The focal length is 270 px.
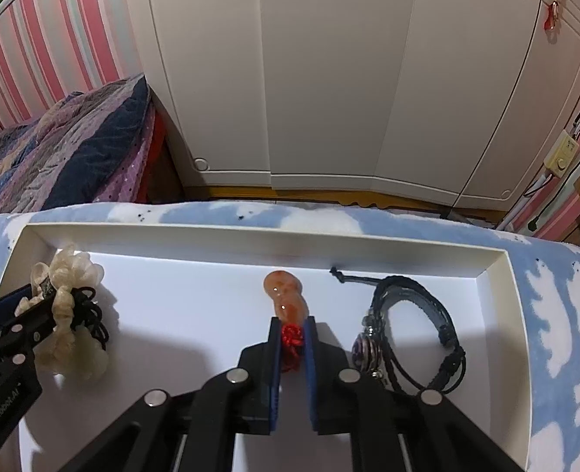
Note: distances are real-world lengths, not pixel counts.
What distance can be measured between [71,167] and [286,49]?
66.9cm

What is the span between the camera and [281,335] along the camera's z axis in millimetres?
110

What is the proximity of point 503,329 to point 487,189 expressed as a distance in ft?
3.73

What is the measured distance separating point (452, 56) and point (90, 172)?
105.2 centimetres

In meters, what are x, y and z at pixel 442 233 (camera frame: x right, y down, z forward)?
(0.106, -0.003, 0.165)

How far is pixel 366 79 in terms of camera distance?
0.68 meters

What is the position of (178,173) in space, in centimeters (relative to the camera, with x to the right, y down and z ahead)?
(-47.1, -26.9, 104.4)

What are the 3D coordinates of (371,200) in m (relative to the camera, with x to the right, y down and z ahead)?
(0.349, -0.155, 1.102)

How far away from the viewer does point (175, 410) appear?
2.35 inches

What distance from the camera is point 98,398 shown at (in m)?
0.10

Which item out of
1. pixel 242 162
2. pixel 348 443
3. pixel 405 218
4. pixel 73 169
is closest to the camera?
pixel 348 443

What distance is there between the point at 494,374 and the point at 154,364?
0.19m

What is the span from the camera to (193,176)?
1.05 meters

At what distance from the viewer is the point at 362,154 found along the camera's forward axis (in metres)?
0.92

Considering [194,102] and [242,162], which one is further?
[242,162]

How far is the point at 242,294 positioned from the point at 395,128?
2.829 feet

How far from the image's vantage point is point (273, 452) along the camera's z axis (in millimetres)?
94

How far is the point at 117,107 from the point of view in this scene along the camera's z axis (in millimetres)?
697

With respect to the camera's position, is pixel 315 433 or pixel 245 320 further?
pixel 245 320

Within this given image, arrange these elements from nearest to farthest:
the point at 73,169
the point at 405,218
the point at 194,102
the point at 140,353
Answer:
the point at 140,353 < the point at 405,218 < the point at 73,169 < the point at 194,102

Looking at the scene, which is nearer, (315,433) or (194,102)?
(315,433)

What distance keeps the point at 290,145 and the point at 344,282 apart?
0.84m

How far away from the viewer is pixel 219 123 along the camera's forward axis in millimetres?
844
